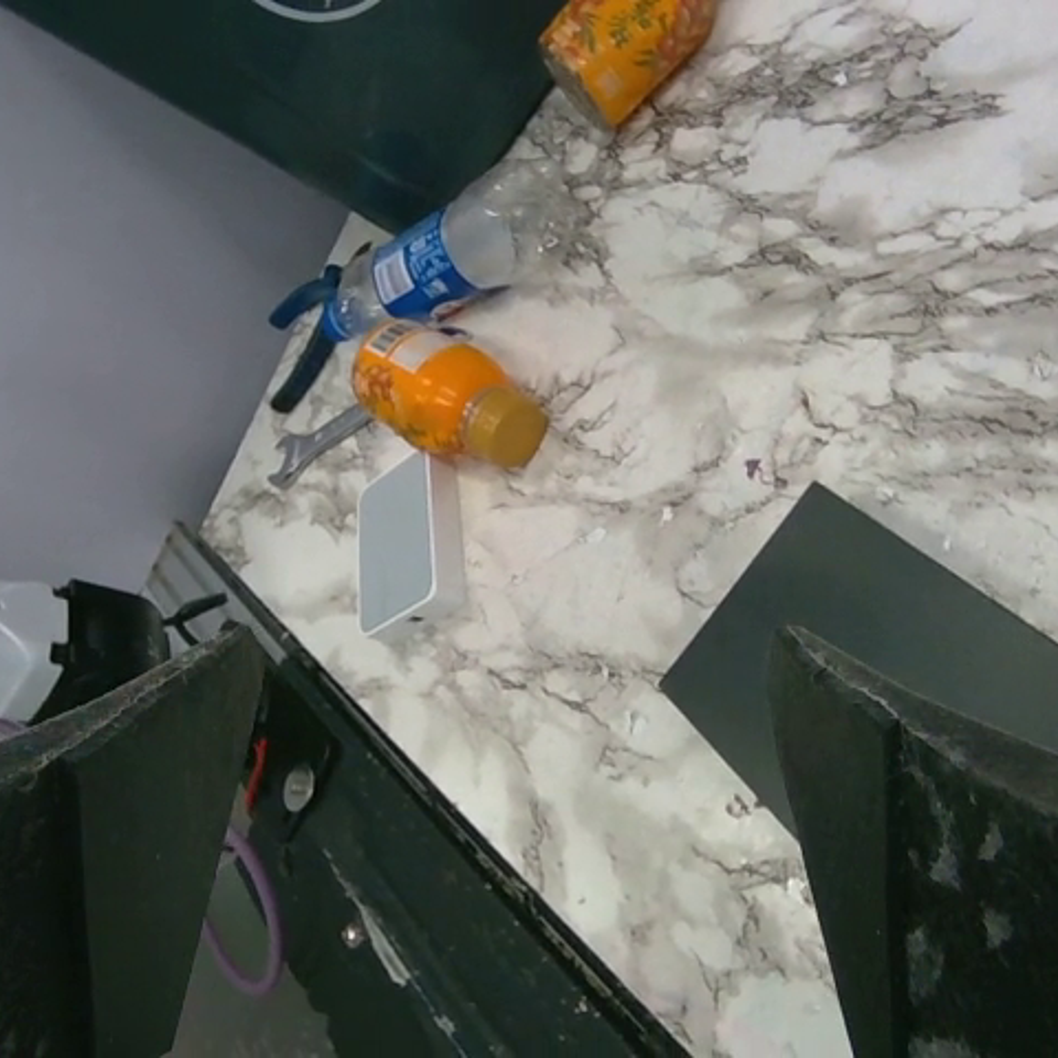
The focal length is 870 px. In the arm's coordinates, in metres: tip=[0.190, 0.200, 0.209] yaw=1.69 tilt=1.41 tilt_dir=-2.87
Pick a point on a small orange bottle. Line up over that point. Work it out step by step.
Small orange bottle: at (426, 380)
Going straight down, the gripper lands at: (943, 802)
Gap right in the image ≈ -0.198 m
Gap up in the image ≈ 0.239 m
Image right, in the arm's axes = (cos(yaw), sin(yaw)) = (cos(1.69), sin(1.69)) = (-0.119, 0.993)
Image up, in the arm's axes = (-sin(yaw), cos(yaw)) = (-0.993, -0.119)
Move = gap right × image right + gap up × image up = -0.198 × (-0.119, 0.993) + 0.239 × (-0.993, -0.119) = (-0.214, -0.225) m
Goal = tip + move = (0.190, 0.200) + (-0.214, -0.225) = (-0.024, -0.025) m
Length of the move = √((-0.214)² + (-0.225)²) = 0.311 m
Lined up to begin with (within 0.02 m)? 0.311 ≥ 0.02, so no
